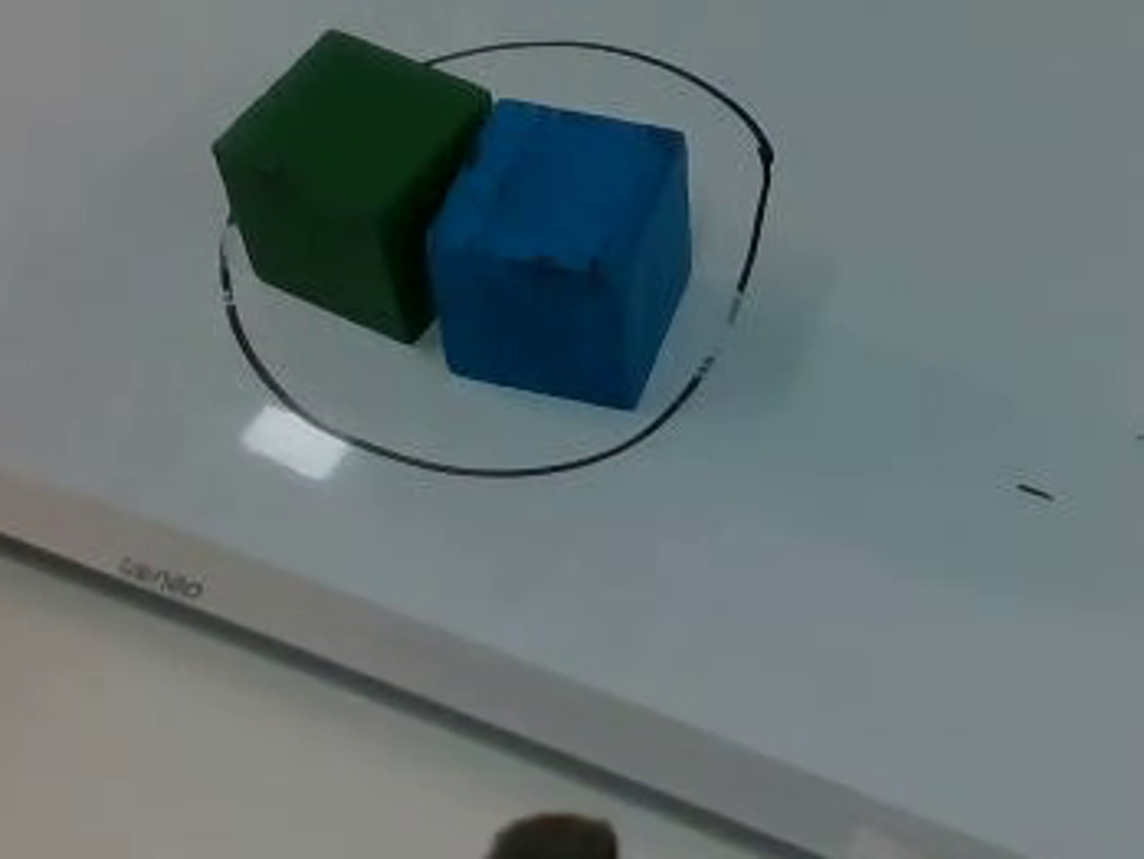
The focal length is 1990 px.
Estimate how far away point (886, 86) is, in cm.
56.1
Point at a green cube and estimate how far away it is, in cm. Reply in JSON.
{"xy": [342, 178], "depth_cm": 47.0}
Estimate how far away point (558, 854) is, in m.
0.111
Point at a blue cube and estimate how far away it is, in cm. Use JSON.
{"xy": [568, 254], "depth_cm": 45.0}
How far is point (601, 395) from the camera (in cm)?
48.3
